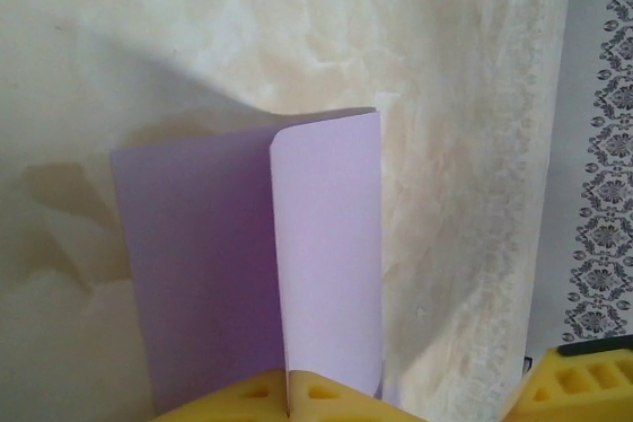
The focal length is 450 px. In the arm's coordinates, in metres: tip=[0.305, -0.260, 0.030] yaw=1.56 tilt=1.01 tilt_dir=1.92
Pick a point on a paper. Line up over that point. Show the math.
Paper: at (326, 251)
Spot straight below the gripper: (234, 374)
Gap right in the image ≈ 0.037 m
Gap up in the image ≈ 0.023 m
Image right, in the arm's axes = (cos(yaw), sin(yaw)) = (cos(1.56), sin(1.56)) = (0.011, 1.000)
Image up, in the arm's axes = (-sin(yaw), cos(yaw)) = (-1.000, 0.011)
Move = gap right × image right + gap up × image up = 0.037 × (0.011, 1.000) + 0.023 × (-1.000, 0.011) = (-0.023, 0.037) m
Target = tip + move = (0.305, -0.260) + (-0.023, 0.037) = (0.282, -0.223) m
Length of the move = √((-0.023)² + 0.037²) = 0.044 m
Lined up already (within 0.02 m)? 0.044 ≥ 0.02, so no
